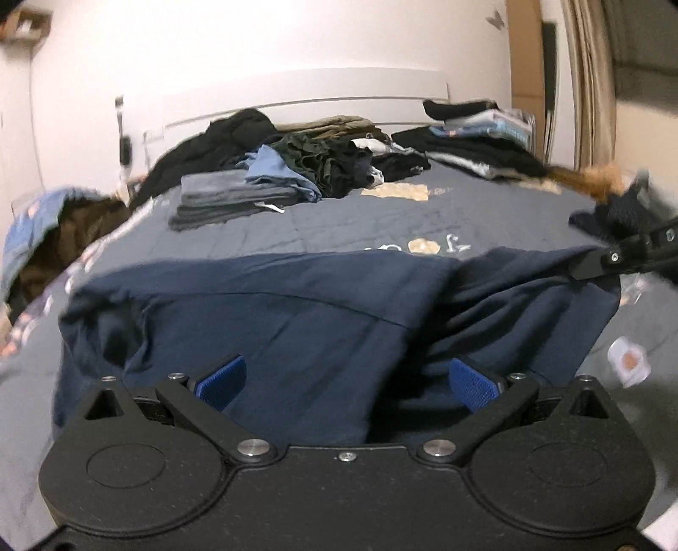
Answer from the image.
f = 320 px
How much deeper does the point at x=204, y=162 sit in the image than the point at x=140, y=212 in millimetres? 197 millimetres.
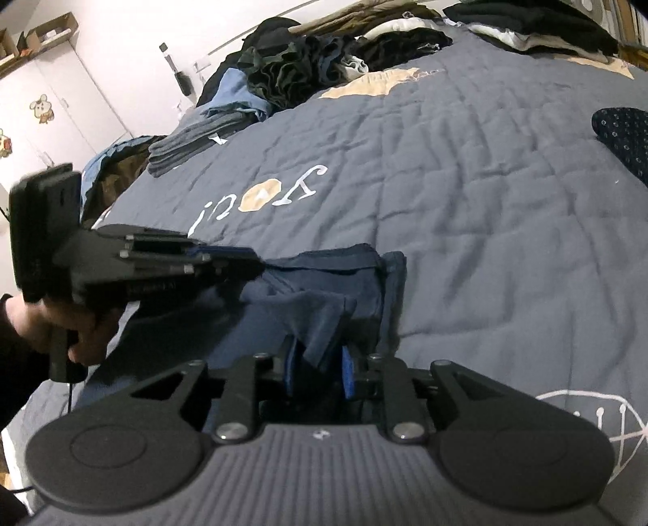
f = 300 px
How much deeper does the point at x=290, y=90 sit in the image than the point at x=510, y=73 in millimetres? 246 millimetres.
